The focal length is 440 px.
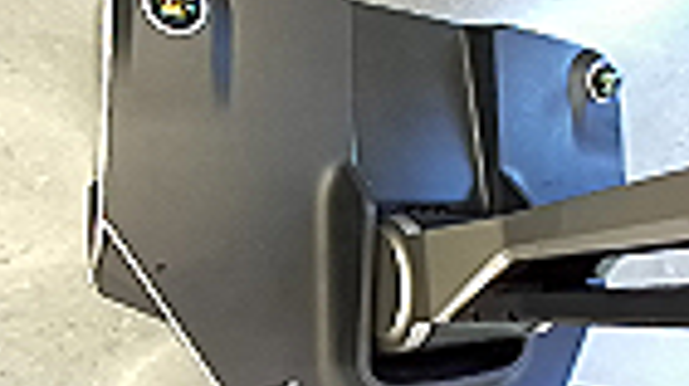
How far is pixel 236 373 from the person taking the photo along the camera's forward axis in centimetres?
38.7

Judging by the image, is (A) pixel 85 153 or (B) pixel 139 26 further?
(A) pixel 85 153

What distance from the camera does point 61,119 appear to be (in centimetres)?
62.6

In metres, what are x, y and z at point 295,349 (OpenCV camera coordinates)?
(-0.045, 0.144, 0.404)

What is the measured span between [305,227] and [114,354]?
1.407ft

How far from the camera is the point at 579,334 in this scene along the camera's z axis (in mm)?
555

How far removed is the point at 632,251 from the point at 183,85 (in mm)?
362

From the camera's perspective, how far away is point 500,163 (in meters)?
0.534

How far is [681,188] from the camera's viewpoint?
0.729 ft

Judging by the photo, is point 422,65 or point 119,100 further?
point 422,65

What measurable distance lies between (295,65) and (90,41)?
0.382 metres

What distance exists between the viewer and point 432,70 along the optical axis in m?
0.549

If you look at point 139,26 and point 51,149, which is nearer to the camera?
point 139,26

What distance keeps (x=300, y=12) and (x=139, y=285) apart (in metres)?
0.300

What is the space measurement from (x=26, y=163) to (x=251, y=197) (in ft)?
1.332

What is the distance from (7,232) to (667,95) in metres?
1.381

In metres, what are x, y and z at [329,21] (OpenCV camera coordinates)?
(-0.014, -0.170, 0.446)

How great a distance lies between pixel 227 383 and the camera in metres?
0.384

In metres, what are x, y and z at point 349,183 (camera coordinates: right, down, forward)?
(0.005, -0.009, 0.424)

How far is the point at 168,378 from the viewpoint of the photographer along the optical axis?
2.209 feet

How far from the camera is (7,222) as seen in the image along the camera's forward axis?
606mm
